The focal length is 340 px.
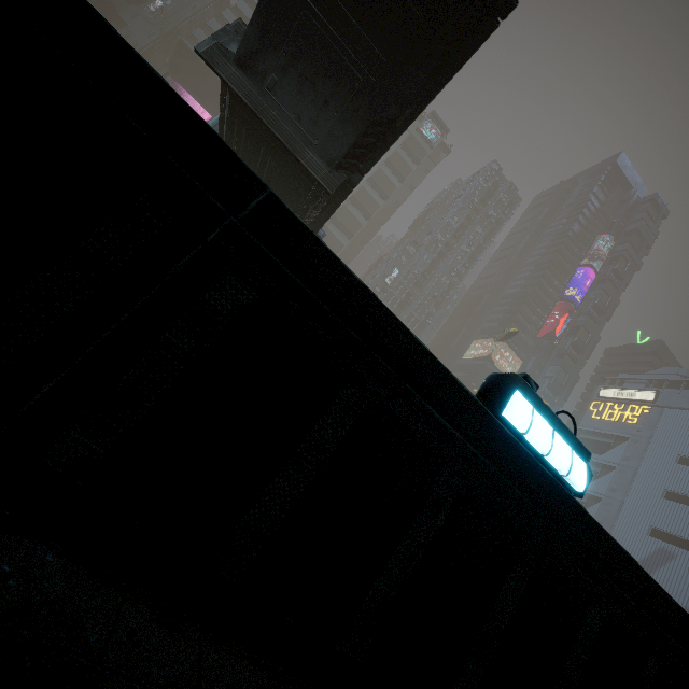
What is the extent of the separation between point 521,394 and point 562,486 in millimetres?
879

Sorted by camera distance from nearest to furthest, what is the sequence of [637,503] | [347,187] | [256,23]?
[256,23] < [347,187] < [637,503]

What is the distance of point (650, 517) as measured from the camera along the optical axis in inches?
1950

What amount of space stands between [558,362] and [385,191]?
52824 mm

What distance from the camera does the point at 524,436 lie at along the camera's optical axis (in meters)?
2.71

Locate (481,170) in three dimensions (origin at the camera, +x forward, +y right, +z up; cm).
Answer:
(7862, 3133, 3968)

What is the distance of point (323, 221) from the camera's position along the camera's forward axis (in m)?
15.4

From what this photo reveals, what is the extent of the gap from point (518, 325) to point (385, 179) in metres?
44.2

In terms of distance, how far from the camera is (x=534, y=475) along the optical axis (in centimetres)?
276

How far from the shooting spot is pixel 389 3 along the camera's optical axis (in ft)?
28.2

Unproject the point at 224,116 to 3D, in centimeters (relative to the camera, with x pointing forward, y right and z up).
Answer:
(1254, -437, 829)

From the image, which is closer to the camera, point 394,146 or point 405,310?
point 405,310

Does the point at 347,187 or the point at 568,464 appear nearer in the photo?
the point at 568,464

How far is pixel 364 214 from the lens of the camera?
68000mm

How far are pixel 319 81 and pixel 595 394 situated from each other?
80914 mm

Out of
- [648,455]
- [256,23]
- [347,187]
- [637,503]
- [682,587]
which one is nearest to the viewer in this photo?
[256,23]

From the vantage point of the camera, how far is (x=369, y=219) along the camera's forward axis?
68438 mm

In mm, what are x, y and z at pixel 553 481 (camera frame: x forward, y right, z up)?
(2834, 1723, -1129)

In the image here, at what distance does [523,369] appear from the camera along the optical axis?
78.5m

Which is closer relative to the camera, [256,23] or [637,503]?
[256,23]

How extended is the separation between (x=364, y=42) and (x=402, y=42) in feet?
3.34

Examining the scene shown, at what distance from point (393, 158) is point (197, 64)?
125 ft

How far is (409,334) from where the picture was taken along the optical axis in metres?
2.40
